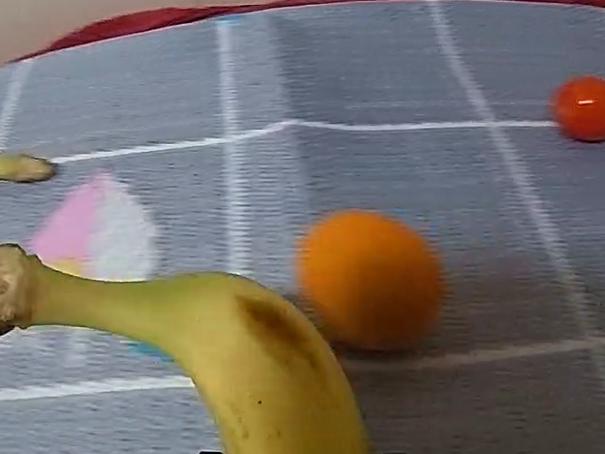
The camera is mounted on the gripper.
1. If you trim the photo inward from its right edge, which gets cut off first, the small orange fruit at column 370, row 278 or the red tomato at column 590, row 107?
the red tomato
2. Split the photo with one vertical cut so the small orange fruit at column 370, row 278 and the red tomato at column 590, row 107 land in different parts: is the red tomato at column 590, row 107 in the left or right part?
right
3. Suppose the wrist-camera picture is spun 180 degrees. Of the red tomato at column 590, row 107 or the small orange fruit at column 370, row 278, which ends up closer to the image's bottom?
the red tomato
